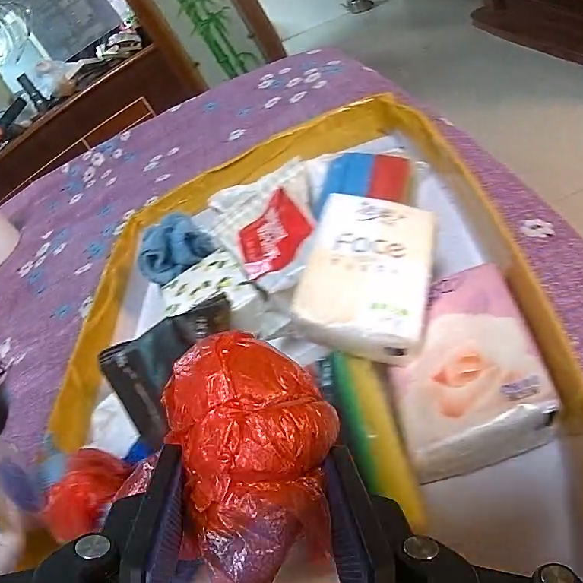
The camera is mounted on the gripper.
If I crop a thin strip at a time from the right side, which of the black packet at (136, 368) or the pink tissue pack stays in the picture longer?
Answer: the black packet
Is the pink tissue pack's pixel column index in the image higher than the black packet at (136, 368)'s?
Answer: yes
